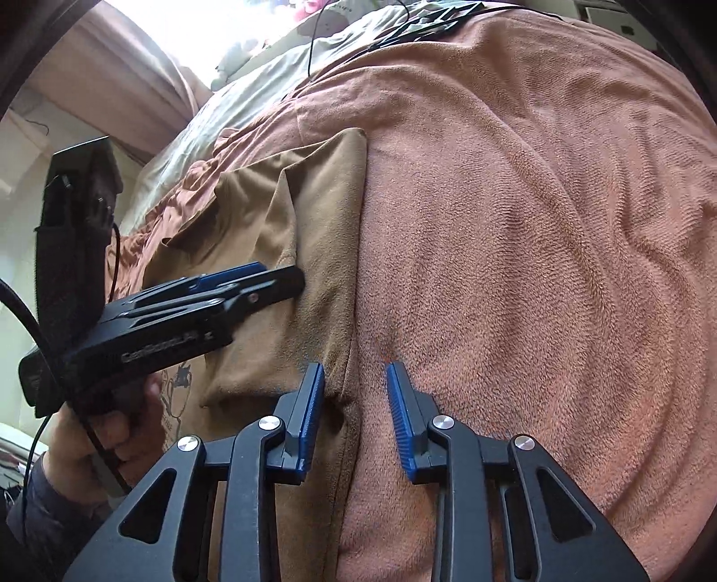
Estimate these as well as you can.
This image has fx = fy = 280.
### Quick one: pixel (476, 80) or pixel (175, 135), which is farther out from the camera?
pixel (175, 135)

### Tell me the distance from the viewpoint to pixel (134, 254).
0.675 meters

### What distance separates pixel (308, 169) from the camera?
0.199 meters

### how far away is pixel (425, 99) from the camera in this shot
0.160 meters

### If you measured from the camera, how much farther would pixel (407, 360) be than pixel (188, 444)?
0.048 meters

